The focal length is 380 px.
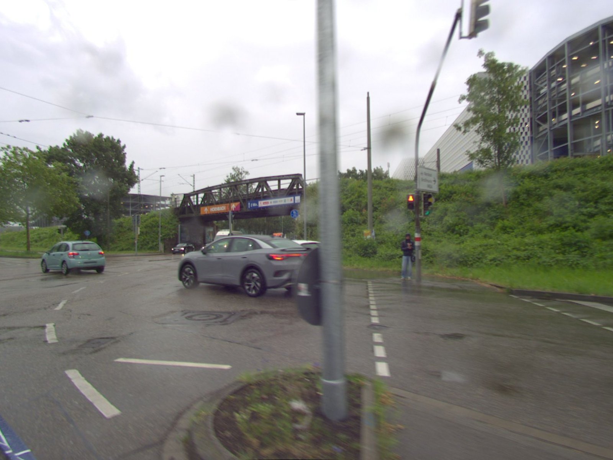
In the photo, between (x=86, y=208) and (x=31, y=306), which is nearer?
(x=31, y=306)

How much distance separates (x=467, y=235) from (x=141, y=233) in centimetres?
4589

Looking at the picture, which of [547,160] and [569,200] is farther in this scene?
[547,160]

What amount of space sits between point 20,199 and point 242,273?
44.4 m

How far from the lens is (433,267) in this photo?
17.2 metres

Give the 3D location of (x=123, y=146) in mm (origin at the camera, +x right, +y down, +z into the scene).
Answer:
(-28888, -12758, 59378)

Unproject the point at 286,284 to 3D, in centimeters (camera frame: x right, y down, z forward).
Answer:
(-48, 126, 912)

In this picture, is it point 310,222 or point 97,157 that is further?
point 97,157

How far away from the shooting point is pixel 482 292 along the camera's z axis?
16479mm

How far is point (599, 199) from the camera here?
1966cm

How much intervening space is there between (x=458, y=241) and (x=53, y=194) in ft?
144

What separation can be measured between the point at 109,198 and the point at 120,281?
46890mm

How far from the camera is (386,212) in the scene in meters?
26.7

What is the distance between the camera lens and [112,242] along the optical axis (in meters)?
57.4

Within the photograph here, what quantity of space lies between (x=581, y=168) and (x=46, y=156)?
62441mm

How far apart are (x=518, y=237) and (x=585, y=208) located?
3.43 meters

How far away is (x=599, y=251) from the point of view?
14.9m

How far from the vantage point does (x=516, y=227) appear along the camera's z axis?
19.9 metres

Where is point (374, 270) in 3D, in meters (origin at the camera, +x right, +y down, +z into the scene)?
(3.22, 1.88, 18.34)

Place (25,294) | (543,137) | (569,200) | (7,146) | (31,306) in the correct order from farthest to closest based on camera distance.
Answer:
(543,137)
(7,146)
(569,200)
(25,294)
(31,306)

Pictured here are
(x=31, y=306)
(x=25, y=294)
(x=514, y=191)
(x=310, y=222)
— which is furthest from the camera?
(x=310, y=222)

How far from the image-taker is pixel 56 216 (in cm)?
4799

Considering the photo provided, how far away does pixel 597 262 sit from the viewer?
14602 millimetres
